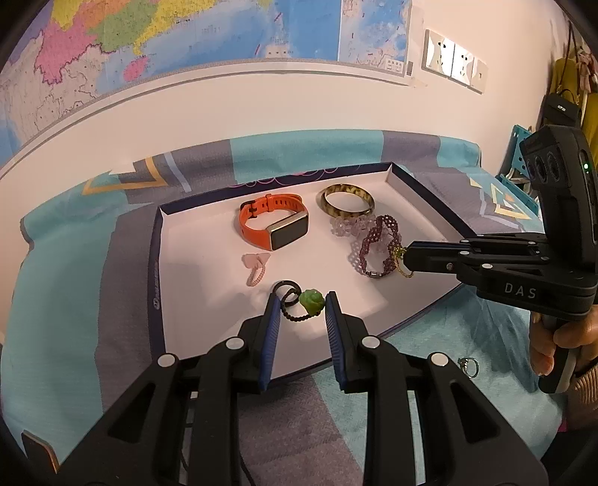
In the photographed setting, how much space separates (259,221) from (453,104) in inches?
19.35

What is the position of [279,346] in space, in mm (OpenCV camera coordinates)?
(-14, 72, 144)

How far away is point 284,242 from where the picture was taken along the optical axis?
8.02 inches

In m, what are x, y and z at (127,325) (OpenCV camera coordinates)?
(-0.141, 0.069, 0.138)

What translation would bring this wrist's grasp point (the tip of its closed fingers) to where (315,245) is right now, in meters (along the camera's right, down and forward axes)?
(0.013, -0.031, 0.080)

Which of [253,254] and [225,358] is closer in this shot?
[225,358]

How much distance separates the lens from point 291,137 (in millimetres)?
308

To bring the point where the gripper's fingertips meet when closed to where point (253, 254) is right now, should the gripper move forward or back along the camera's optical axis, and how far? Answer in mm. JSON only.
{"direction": "forward", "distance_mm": 65}

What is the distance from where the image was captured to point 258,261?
0.626 feet

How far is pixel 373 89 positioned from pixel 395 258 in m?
0.293

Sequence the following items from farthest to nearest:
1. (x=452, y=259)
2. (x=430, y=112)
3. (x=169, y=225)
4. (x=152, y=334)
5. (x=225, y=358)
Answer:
(x=430, y=112) > (x=169, y=225) > (x=452, y=259) > (x=152, y=334) > (x=225, y=358)

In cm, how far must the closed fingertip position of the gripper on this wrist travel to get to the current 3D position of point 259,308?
4.7

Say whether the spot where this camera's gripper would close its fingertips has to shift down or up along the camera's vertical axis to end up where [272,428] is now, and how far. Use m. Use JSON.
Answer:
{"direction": "down", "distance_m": 0.080}

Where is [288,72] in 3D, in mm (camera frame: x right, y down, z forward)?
(-17, -228, 250)

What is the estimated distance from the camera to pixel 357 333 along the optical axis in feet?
0.280

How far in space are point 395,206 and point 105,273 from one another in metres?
0.336

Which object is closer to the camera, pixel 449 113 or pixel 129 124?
pixel 129 124

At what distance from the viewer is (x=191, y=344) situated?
0.450ft

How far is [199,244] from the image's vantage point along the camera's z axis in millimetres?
203

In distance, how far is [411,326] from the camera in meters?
0.157

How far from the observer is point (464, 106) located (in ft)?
1.208

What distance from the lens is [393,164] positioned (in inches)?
11.26

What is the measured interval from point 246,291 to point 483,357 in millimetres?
211

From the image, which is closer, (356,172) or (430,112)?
(356,172)

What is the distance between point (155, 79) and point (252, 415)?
35.5cm

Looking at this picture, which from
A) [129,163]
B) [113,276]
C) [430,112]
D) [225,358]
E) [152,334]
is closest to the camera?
[225,358]

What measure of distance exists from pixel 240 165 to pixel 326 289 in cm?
21.5
